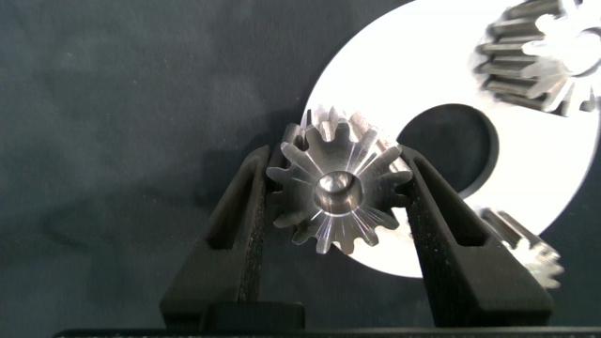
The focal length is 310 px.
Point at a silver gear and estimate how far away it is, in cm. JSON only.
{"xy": [339, 181], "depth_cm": 10.6}
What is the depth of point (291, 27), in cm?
12.9
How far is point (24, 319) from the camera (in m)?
0.189
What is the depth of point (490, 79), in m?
0.130
